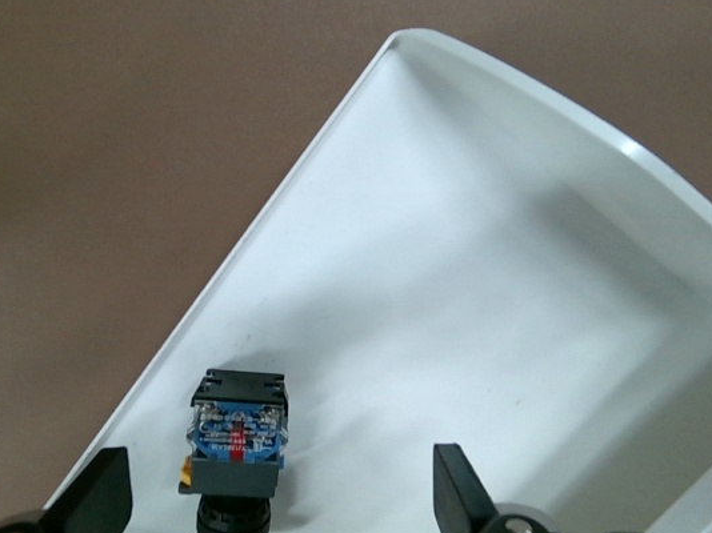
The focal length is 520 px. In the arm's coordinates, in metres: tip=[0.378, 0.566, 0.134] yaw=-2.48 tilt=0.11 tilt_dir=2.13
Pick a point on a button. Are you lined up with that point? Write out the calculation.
Button: at (235, 431)
Spot straight below the gripper: (287, 400)
Offset right in the image: about -0.019 m
Offset up in the image: about -0.008 m
Image right, in the arm's axes = (cos(yaw), sin(yaw)) = (cos(-2.48), sin(-2.48)) = (-0.789, -0.614)
Image up, in the arm's axes = (-sin(yaw), cos(yaw)) = (0.614, -0.789)
Move = offset right * image right + offset up * image up = -0.019 * (-0.789, -0.614) + (-0.008) * (0.614, -0.789) = (0.010, 0.018) m
Target = tip + move = (0.378, 0.566) + (0.010, 0.018) = (0.388, 0.584) m
Length of the move = sqrt(0.010^2 + 0.018^2) = 0.021 m
Lined up (within 0.02 m)? 0.021 >= 0.02, so no
